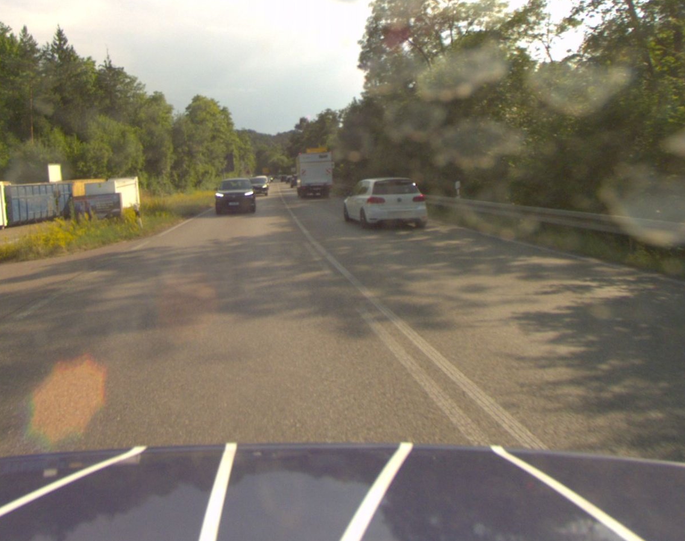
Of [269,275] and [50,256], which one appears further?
[50,256]

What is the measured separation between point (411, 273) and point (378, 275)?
1.95ft

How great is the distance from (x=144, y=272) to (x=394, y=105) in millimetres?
21670

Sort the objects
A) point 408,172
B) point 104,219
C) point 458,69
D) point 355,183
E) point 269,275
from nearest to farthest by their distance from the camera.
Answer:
point 269,275, point 104,219, point 458,69, point 408,172, point 355,183

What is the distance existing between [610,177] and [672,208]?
131cm

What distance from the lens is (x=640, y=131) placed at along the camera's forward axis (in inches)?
525

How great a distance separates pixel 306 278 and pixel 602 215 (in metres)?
7.83

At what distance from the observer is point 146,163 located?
4873 cm

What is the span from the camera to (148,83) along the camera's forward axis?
63.4m

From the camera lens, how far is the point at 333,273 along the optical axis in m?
9.03

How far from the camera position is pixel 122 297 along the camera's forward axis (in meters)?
7.18

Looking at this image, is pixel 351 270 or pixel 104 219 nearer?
pixel 351 270

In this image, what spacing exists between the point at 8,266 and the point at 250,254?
6430 millimetres

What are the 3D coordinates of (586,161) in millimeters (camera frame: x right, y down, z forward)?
(5453, -2645, 13288)

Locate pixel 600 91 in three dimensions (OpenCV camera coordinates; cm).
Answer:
(572, -419, 1297)

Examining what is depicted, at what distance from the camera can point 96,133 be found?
43572mm

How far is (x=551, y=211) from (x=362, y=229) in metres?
4.84

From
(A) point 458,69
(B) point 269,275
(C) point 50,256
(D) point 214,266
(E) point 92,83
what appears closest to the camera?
(B) point 269,275

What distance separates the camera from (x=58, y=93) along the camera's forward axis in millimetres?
46150

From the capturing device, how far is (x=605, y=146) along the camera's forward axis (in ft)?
44.1

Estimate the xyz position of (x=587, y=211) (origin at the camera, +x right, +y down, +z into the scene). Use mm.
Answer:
(5320, -1456, 13174)

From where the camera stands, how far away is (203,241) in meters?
13.7

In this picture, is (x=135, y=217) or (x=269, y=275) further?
(x=135, y=217)
